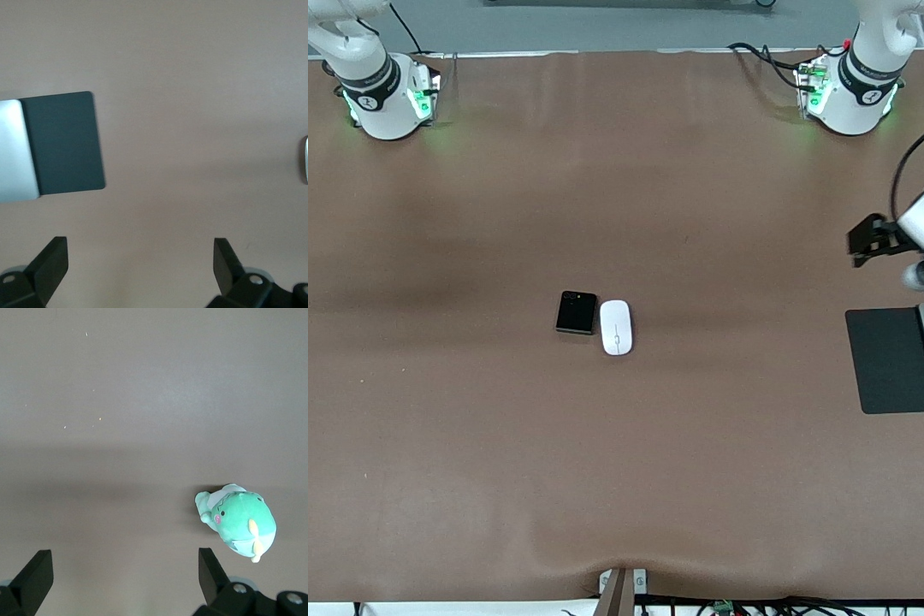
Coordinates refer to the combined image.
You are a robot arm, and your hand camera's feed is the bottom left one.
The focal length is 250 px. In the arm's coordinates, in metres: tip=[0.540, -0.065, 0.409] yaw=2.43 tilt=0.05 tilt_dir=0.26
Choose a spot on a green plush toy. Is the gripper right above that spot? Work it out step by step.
Green plush toy: at (238, 521)
Where the gripper would land: (140, 460)
Gap right in the image ≈ 0.164 m
Gap up in the image ≈ -0.077 m
Image right, in the arm's axes = (cos(yaw), sin(yaw)) = (cos(2.43), sin(2.43)) = (-0.757, 0.653)
Image up, in the arm's axes = (-sin(yaw), cos(yaw)) = (-0.653, -0.757)
Move = gap right · image right + gap up · image up = 0.164 · (-0.757, 0.653) + (-0.077) · (-0.653, -0.757) = (-0.074, 0.165) m
Target = tip + move = (0.540, -0.065) + (-0.074, 0.165) = (0.466, 0.100) m
Distance to move = √((-0.074)² + 0.165²) = 0.181 m
Lined up (within 0.02 m)? 0.181 ≥ 0.02, so no
